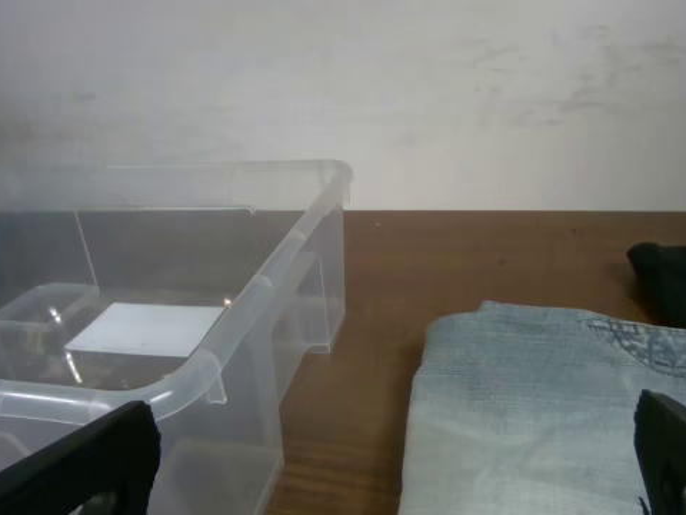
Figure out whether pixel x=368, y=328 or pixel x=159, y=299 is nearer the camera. Pixel x=368, y=328.
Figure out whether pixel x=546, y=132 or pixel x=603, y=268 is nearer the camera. Pixel x=603, y=268.
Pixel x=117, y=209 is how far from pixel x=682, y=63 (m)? 0.612m.
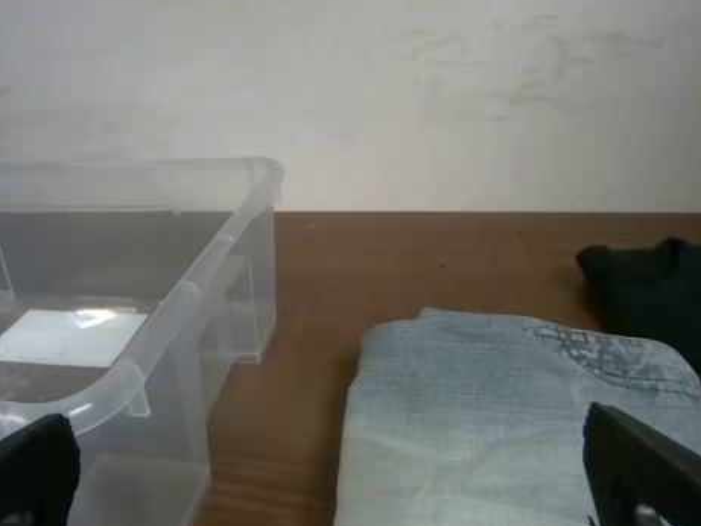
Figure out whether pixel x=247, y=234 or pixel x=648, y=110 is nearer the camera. Pixel x=247, y=234.
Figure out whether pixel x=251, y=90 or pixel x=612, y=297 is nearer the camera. Pixel x=612, y=297.
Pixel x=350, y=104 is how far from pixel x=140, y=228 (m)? 0.284m.
